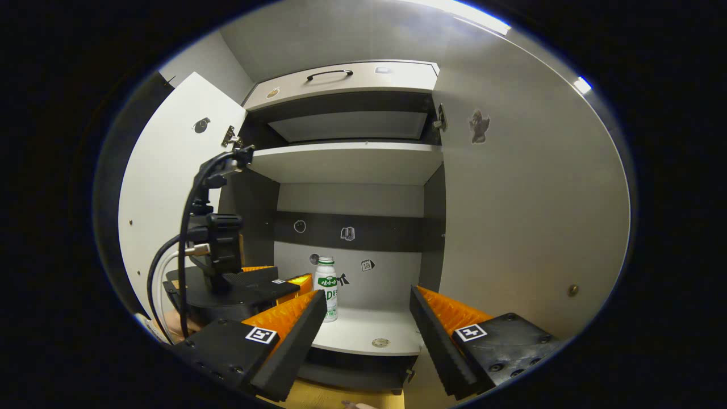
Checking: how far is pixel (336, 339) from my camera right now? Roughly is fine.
0.29 meters
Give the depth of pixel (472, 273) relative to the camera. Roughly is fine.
0.16 meters
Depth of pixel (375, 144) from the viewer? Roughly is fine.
0.31 meters
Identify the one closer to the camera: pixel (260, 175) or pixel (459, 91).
pixel (459, 91)
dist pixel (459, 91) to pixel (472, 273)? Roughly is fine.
0.26 meters
